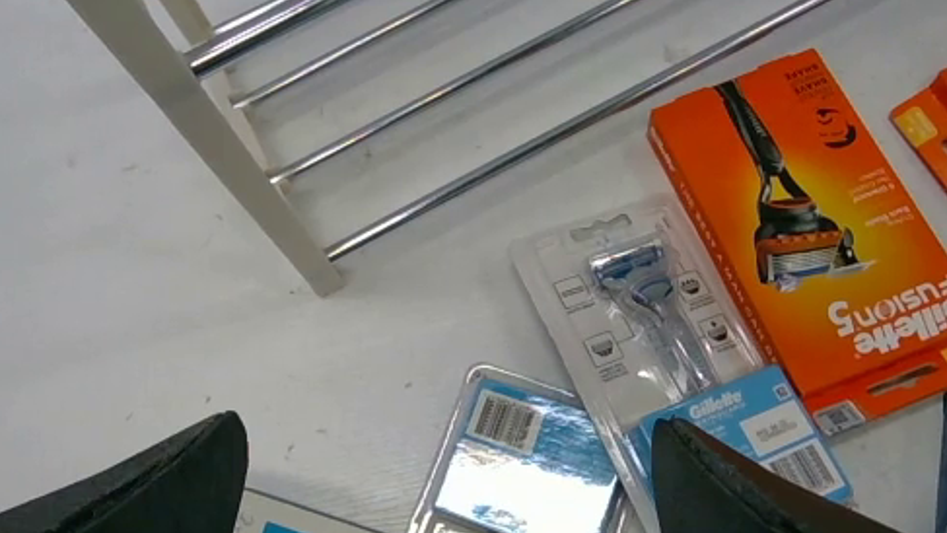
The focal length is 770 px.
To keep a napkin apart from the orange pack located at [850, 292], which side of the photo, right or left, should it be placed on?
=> Left.
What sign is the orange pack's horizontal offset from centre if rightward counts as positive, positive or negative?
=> Positive.
